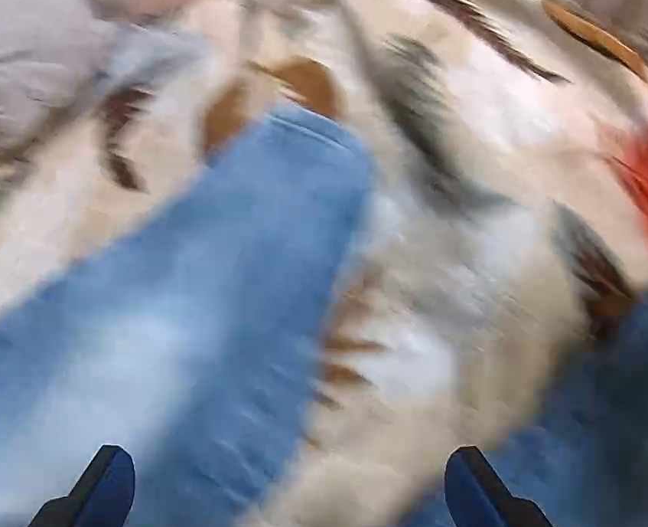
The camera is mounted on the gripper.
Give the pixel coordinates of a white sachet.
not in the image
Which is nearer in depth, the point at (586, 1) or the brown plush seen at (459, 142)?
can't see any brown plush
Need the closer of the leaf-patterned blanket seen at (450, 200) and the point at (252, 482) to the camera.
the point at (252, 482)
